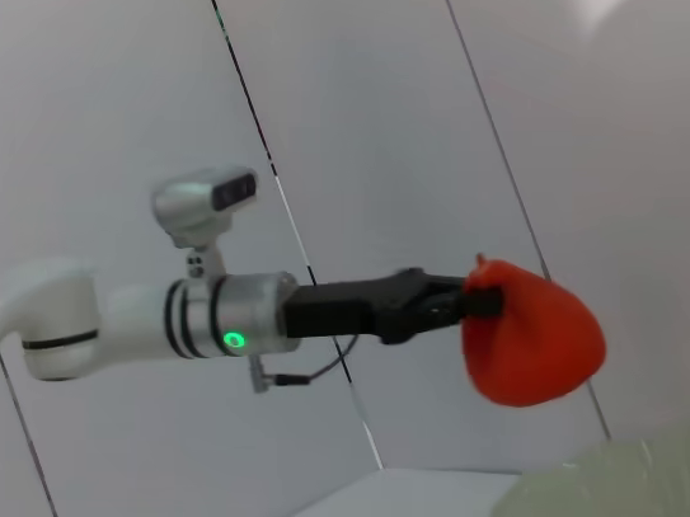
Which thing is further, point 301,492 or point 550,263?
point 301,492

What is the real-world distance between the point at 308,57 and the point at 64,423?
522mm

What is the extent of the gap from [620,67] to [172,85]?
612 mm

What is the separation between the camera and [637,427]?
70.0cm

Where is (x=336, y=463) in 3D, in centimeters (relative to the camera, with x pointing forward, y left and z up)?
(102.7, 1.2, -27.2)

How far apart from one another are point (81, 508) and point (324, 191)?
47.5 centimetres

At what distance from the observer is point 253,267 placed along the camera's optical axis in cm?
103.1

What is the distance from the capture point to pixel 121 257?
95.4 cm

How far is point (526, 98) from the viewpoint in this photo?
0.70 meters

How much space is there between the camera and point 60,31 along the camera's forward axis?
97.2 cm

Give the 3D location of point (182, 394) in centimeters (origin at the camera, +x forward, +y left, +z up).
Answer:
(95.8, 20.2, -16.9)

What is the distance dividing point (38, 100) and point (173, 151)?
171 millimetres

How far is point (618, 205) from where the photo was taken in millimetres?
653

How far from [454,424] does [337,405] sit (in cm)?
19.6

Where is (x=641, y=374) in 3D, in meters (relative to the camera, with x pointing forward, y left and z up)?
(0.681, -0.258, -0.101)

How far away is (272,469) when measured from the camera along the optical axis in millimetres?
989

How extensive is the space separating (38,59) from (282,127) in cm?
31.2

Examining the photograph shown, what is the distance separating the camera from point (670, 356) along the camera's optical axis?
653mm

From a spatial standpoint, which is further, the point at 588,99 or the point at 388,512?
the point at 388,512

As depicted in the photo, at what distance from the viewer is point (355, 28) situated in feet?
2.83

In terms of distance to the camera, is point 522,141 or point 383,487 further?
point 383,487
